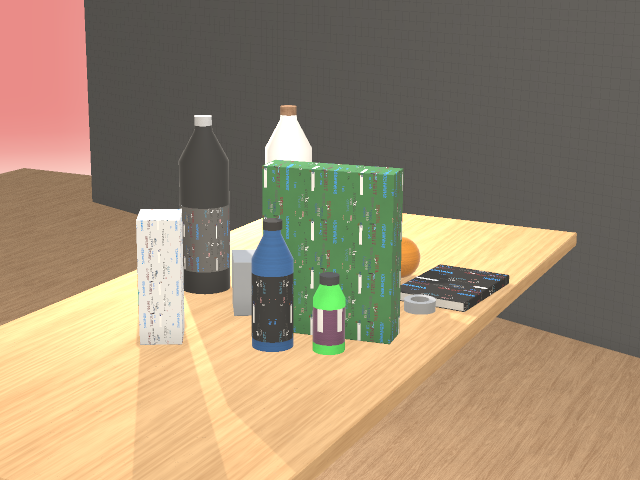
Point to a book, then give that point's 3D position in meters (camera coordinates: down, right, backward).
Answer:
[455, 286], at (0.082, 0.240, -2.024)

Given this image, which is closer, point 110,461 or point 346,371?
point 110,461

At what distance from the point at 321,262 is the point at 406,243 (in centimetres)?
36.5

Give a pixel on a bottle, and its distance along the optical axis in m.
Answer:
[272, 290], 1.709 m

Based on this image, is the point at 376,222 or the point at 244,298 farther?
the point at 244,298

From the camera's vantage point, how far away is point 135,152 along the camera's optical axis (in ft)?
21.430

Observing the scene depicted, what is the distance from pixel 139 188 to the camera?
21.529 ft

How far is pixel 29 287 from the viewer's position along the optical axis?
517.4cm

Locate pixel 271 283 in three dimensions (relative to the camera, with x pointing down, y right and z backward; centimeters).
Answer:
(6.5, -7.3, -170.6)

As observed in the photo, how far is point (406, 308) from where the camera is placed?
193.0 cm

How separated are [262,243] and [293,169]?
0.130m

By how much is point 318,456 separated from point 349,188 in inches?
19.37

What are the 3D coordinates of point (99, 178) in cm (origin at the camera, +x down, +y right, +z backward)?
(-36.9, -132.4, -685.1)

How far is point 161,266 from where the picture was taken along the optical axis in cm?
173.0

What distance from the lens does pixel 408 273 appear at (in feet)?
6.920

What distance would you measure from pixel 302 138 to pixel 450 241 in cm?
46.2

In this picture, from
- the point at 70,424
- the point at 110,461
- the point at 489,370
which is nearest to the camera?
the point at 110,461

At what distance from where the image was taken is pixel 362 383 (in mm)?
1610

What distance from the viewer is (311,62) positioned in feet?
17.592
